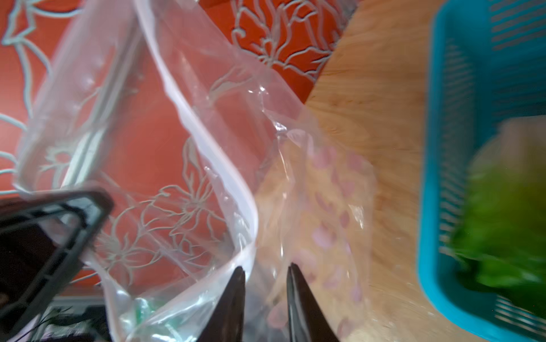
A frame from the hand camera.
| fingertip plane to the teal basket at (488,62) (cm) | 24.0 |
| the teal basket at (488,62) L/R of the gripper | right |
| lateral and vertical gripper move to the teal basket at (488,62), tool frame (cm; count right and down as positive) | (30.8, -9.0) |
